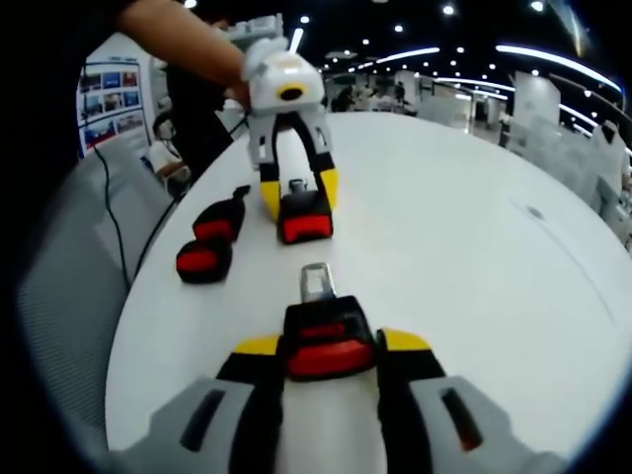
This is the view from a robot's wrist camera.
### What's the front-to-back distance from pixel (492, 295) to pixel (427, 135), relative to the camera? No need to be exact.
46 centimetres.

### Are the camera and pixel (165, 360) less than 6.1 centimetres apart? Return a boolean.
False

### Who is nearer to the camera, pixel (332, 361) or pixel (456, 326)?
Pixel (332, 361).

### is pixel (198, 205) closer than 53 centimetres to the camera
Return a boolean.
True

